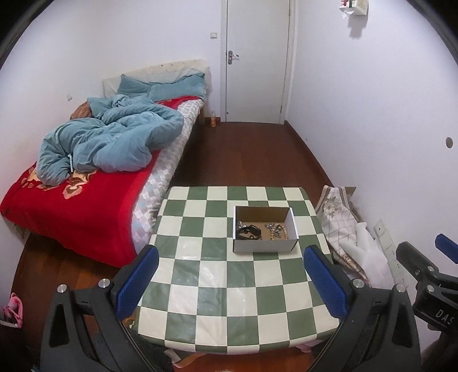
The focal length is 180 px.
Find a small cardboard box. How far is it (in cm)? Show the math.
Pixel: (258, 216)
Endpoints: (265, 206), (265, 252)
Size in the image = 252 - 206 = 46 px
Real size ~ 14.0 cm
Distance from the camera = focal length * real size / size in the image = 180 * 14.0 / 46 = 54.8 cm
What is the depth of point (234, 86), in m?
2.01
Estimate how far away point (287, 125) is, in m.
2.32
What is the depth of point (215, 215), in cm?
59.1
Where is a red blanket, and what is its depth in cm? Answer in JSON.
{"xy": [86, 212], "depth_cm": 51.0}
